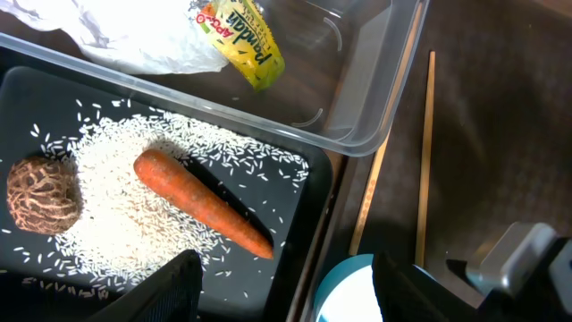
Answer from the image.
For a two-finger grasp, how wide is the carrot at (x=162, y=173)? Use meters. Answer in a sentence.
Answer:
From the image, the width of the carrot at (x=162, y=173) is estimated at 0.023 meters.
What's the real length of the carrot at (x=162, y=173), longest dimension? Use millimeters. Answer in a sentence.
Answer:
Physically, the carrot at (x=162, y=173) is about 128 millimeters in length.
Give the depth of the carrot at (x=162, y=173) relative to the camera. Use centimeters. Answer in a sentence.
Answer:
Seen from the camera, the carrot at (x=162, y=173) lies at a depth of 21.3 centimeters.
